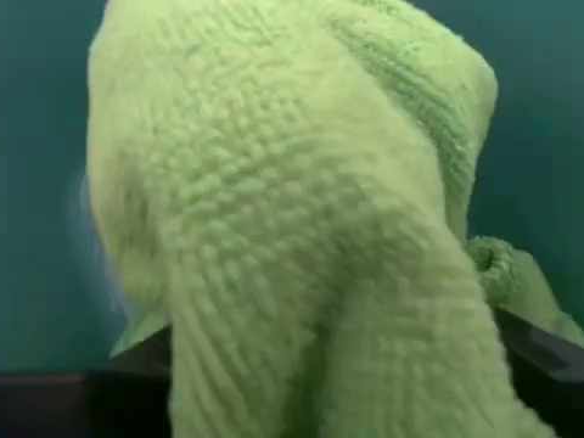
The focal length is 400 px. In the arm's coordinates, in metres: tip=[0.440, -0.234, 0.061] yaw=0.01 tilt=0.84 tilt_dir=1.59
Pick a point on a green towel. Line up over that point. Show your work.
Green towel: at (299, 219)
Where the gripper would land: (340, 287)
Error right in the picture ~ -0.010 m
Error up in the picture ~ -0.008 m, ignoring height (the point only appears above the landing spot because of the viewpoint)
Picture right, in the arm's axes = (cos(yaw), sin(yaw)) = (cos(0.01), sin(0.01)) = (1.000, 0.010)
Picture up, in the arm's axes = (-sin(yaw), cos(yaw)) = (-0.010, 1.000)
Move = error right * picture right + error up * picture up = -0.010 * (1.000, 0.010) + (-0.008) * (-0.010, 1.000) = (-0.010, -0.008) m
Goal = tip + move = (0.440, -0.234) + (-0.010, -0.008) = (0.430, -0.242) m
Length of the move = sqrt((-0.010)**2 + (-0.008)**2) = 0.013 m
Lined up already (within 0.02 m)? 0.013 < 0.02, so yes
